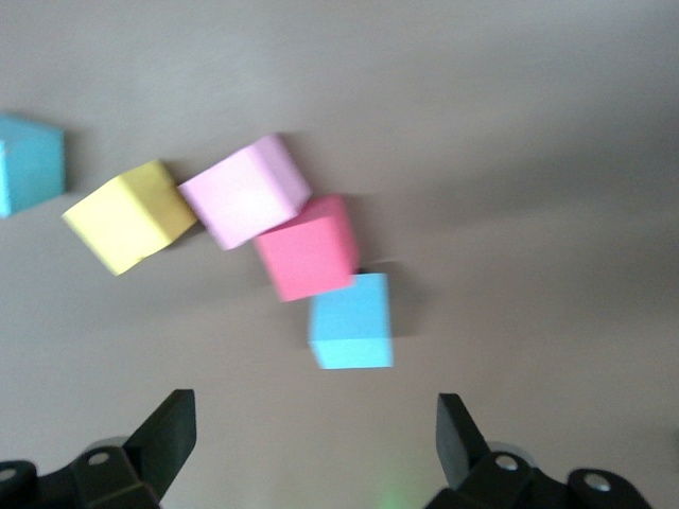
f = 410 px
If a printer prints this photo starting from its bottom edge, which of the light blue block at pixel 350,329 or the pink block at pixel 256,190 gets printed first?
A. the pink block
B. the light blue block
B. the light blue block
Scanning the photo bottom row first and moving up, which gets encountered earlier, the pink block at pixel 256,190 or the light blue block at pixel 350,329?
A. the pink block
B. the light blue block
B. the light blue block
